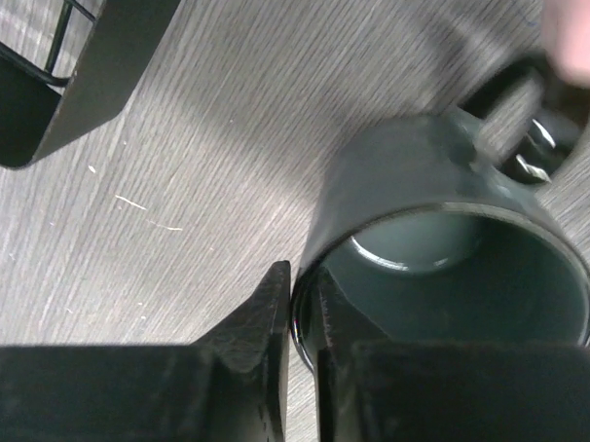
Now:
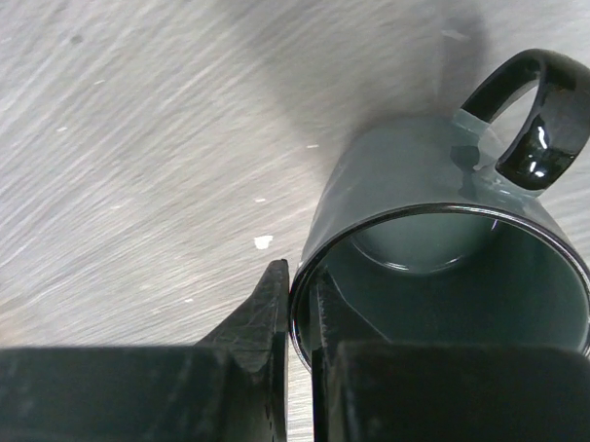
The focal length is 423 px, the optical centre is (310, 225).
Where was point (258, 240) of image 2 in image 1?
hidden
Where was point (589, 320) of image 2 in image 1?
moved
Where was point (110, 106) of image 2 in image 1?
[9, 335]
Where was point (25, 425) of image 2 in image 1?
on the gripper
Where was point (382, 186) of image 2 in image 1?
moved
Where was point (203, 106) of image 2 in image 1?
[63, 317]
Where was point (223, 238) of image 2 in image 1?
hidden
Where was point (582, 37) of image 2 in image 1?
[247, 204]
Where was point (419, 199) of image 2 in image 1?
moved
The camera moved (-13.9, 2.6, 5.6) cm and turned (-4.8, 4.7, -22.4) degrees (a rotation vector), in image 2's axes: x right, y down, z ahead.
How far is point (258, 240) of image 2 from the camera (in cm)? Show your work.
In image 1: hidden, so can't triangulate
Estimated depth ≈ 24.3 cm
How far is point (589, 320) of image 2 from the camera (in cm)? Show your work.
In image 1: it moved, so can't triangulate
Estimated depth ≈ 12.3 cm
